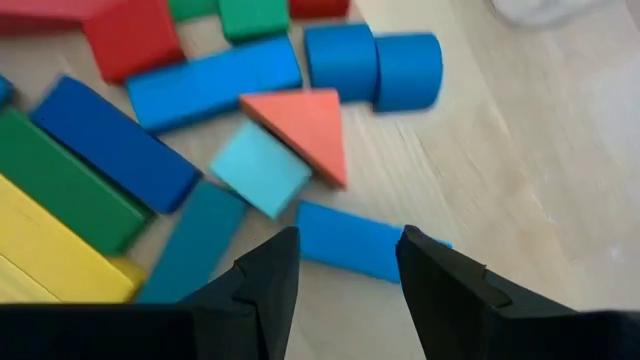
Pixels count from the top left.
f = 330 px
<question>Is the gap between the fingertips and the blue block seen at <349, 241> smaller than 0.02m? (yes/no)</question>
<answer>no</answer>
